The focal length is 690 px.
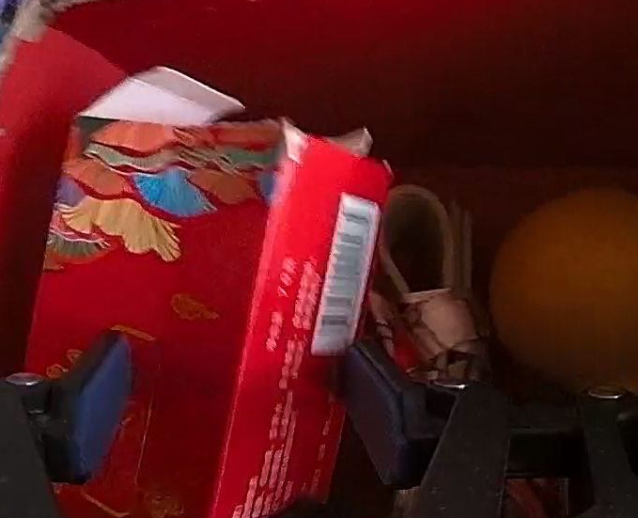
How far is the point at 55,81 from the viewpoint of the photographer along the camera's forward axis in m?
0.233

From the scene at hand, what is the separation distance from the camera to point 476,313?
0.202 meters

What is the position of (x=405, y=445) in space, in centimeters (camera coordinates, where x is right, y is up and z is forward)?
(1.3, -2.7, 9.8)

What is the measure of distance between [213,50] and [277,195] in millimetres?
111

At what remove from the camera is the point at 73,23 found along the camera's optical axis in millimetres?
224

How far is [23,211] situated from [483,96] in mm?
157

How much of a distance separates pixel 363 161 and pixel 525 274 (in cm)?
5.9

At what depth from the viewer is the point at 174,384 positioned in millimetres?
150

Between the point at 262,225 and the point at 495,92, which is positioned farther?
the point at 495,92

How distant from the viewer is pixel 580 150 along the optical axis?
0.721ft

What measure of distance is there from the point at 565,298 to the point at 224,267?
86 mm

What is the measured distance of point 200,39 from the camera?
21.9cm

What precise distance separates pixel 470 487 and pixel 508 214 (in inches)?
7.05

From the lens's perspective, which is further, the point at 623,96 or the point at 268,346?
the point at 623,96

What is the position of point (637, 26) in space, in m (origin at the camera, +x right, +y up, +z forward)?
(0.080, 0.054, 0.154)

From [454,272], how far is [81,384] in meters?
0.123

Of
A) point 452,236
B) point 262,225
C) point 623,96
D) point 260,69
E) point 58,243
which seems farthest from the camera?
point 260,69

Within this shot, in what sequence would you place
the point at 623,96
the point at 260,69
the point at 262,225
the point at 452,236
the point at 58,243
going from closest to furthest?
the point at 262,225 < the point at 58,243 < the point at 623,96 < the point at 452,236 < the point at 260,69

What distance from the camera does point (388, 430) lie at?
0.104m

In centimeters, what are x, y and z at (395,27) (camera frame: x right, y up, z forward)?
(2.2, 6.3, 18.6)

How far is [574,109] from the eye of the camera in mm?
198

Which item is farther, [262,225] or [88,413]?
[262,225]

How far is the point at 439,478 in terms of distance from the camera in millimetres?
75
